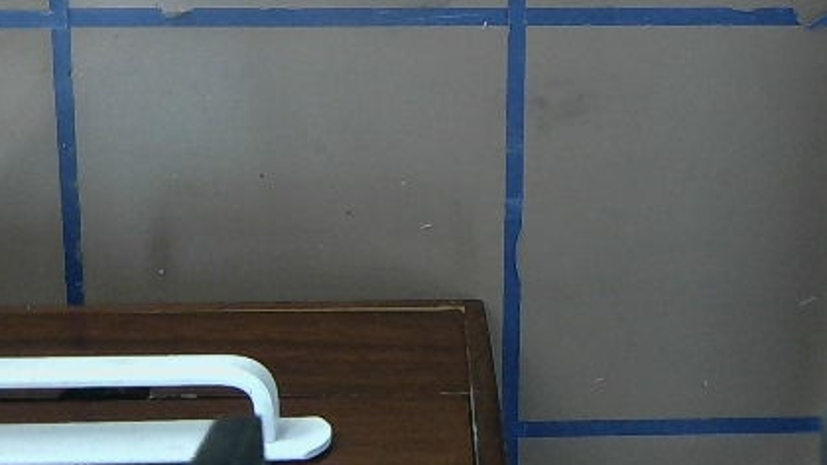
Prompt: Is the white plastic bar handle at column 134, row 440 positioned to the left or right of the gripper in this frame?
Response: With respect to the fingers, the white plastic bar handle at column 134, row 440 is located on the left.

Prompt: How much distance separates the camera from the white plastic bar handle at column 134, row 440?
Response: From the viewpoint of this photo, the white plastic bar handle at column 134, row 440 is 0.350 metres away.

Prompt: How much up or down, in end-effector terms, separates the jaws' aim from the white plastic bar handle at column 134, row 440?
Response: In the tool frame, the up-or-down offset from the tool line to the white plastic bar handle at column 134, row 440 is 0.093 metres down.

